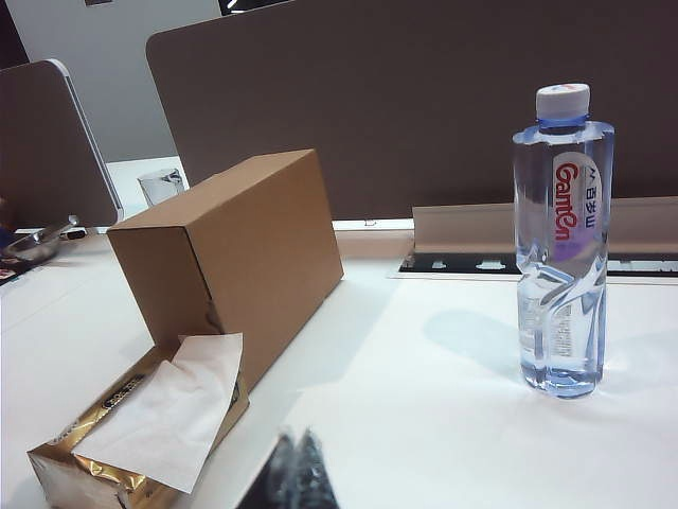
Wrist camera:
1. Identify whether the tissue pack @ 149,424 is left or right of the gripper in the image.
left
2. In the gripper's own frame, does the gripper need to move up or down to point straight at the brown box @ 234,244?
down
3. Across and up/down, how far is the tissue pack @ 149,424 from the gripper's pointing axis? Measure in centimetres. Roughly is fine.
left: 14 cm, then down: 21 cm
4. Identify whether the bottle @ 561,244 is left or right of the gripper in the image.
right
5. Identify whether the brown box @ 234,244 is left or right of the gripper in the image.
left
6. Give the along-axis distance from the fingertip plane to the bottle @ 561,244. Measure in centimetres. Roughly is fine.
22 cm
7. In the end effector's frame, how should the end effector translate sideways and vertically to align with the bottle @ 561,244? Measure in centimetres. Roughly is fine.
right: 15 cm, then down: 8 cm
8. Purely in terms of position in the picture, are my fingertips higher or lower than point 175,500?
higher
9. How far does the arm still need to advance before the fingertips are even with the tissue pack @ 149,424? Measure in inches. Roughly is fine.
7 in
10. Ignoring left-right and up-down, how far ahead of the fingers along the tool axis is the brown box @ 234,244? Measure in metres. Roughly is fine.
0.31 m
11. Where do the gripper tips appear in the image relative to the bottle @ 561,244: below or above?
below
